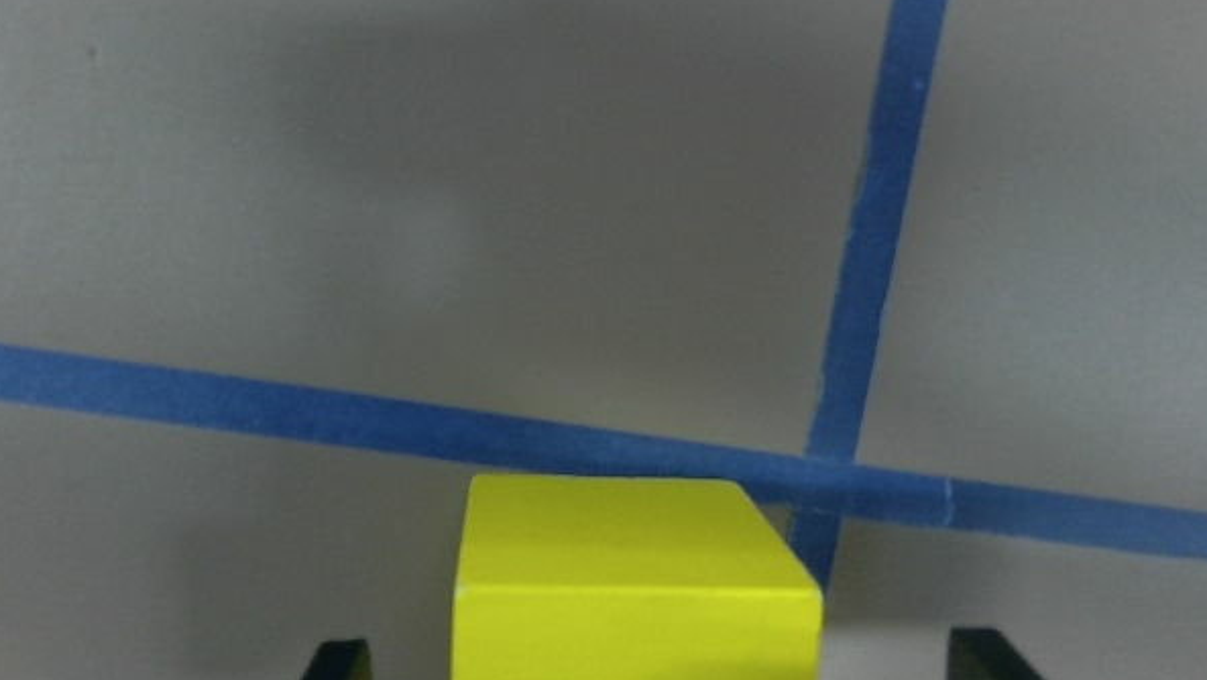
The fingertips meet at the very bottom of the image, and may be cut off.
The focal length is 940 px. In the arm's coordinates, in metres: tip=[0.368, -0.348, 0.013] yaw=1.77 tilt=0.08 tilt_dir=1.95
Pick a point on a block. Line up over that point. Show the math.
Block: at (634, 638)
Going straight down, the gripper lands at: (652, 655)
Error right in the picture ~ -0.007 m
Error up in the picture ~ 0.020 m
Picture right, in the arm's axes = (cos(yaw), sin(yaw)) = (cos(1.77), sin(1.77)) = (-0.198, 0.980)
Picture up, in the arm's axes = (-sin(yaw), cos(yaw)) = (-0.980, -0.198)
Move = error right * picture right + error up * picture up = -0.007 * (-0.198, 0.980) + 0.020 * (-0.980, -0.198) = (-0.018, -0.011) m
New position = tip + move = (0.368, -0.348) + (-0.018, -0.011) = (0.350, -0.359) m
Length of the move = sqrt((-0.018)**2 + (-0.011)**2) = 0.021 m
Already lined up (within 0.02 m)? 0.021 >= 0.02, so no
